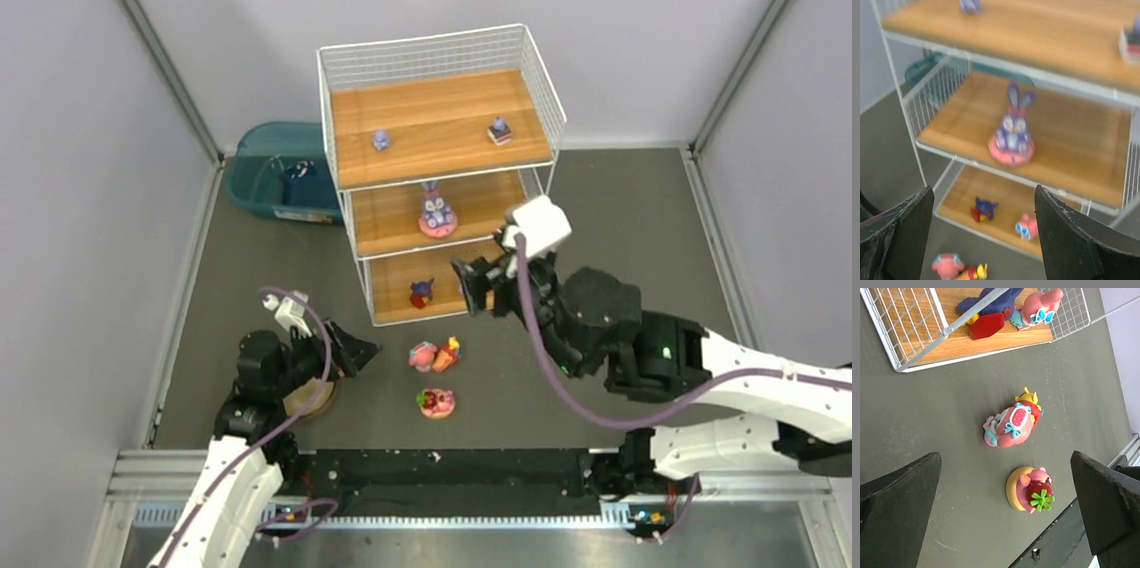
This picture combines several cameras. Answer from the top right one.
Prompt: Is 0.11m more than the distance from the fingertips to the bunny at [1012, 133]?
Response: No

